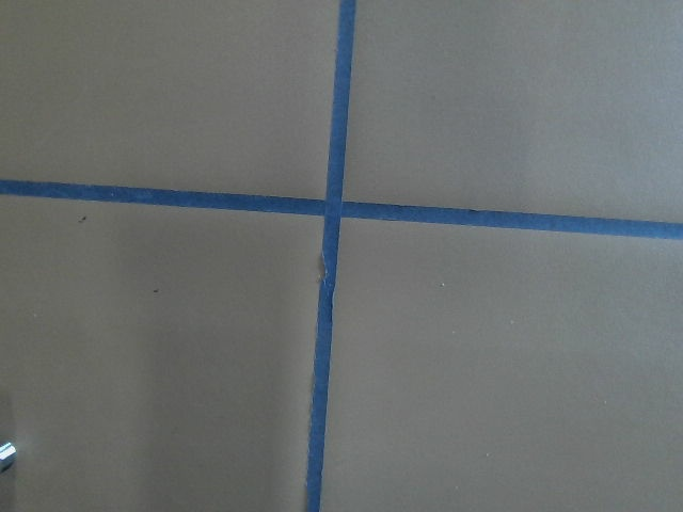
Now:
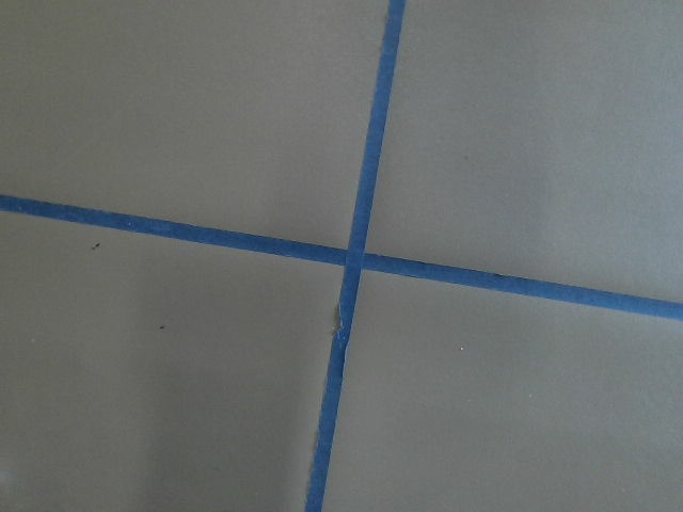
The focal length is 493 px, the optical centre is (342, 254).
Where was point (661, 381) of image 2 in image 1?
[636, 297]
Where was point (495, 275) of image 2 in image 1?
[470, 211]
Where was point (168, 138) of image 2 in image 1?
[139, 106]
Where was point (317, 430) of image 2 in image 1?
[313, 373]
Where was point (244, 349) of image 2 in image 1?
[236, 304]
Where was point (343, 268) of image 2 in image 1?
[323, 218]
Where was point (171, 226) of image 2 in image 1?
[152, 193]
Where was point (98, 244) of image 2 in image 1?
[85, 217]
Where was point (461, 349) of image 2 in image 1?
[443, 285]
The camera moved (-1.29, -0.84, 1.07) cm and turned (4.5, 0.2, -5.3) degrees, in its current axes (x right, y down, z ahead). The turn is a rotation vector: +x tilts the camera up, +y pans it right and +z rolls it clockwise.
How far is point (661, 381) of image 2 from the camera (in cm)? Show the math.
Same point in image 1: (636, 297)
Lens distortion: small
Corrected for the turn = (636, 297) rotated by (-4.5, -0.2, 5.3) degrees = (630, 363)
Parallax in x = 630 − 661 = -31 px
Pixels from centre = 630 − 342 = 288 px
Depth = (focal length × move right − pixels from centre × move ahead) / parallax = (493 × (-1.29) − 288 × 1.07) / (-31) = (-635.97 − 308.16) / (-31) = -944.13 / (-31) = 30.5 cm
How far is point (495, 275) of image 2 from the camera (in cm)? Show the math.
Same point in image 1: (470, 211)
Lens distortion: small
Corrected for the turn = (470, 211) rotated by (-4.5, -0.2, 5.3) degrees = (469, 262)
Parallax in x = 469 − 495 = -26 px
Pixels from centre = 469 − 342 = 127 px
Depth = (focal length × move right − pixels from centre × move ahead) / parallax = (493 × (-1.29) − 127 × 1.07) / (-26) = (-635.97 − 135.89) / (-26) = -771.86 / (-26) = 29.7 cm
